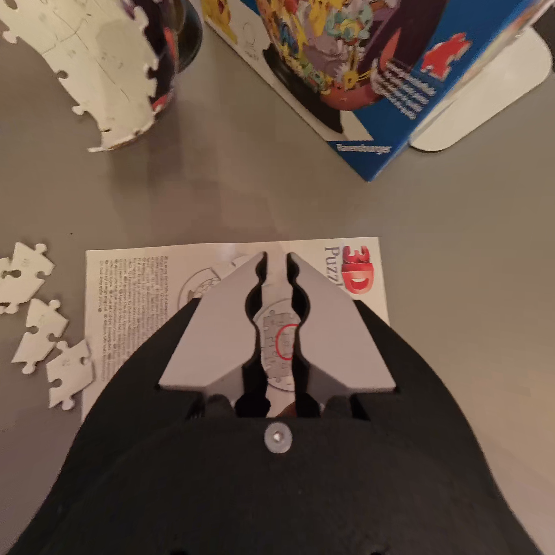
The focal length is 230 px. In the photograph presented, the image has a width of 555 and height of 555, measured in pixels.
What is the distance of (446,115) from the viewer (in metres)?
0.194

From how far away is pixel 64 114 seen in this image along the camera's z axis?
0.174 m

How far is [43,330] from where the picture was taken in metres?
0.153

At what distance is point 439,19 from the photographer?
0.298ft

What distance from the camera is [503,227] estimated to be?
188 mm

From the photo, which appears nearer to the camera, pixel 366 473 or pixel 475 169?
pixel 366 473

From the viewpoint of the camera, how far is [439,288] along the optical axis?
0.584 ft

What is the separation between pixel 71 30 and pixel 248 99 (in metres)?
0.123

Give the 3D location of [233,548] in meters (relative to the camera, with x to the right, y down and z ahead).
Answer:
(-0.007, 0.043, 0.037)

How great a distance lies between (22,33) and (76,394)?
239mm

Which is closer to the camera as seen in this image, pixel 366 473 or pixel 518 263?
pixel 366 473

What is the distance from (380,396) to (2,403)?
222mm

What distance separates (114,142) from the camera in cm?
14.0

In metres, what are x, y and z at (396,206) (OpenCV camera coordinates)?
(0.094, -0.056, 0.184)

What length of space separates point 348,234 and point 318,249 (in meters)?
0.027

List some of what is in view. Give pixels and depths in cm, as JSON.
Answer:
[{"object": "instruction sheet", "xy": [135, 285], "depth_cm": 16.2}, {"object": "black stand", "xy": [189, 39], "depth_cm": 18.2}]

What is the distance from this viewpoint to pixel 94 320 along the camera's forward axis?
0.157 metres

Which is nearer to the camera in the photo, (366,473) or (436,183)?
(366,473)
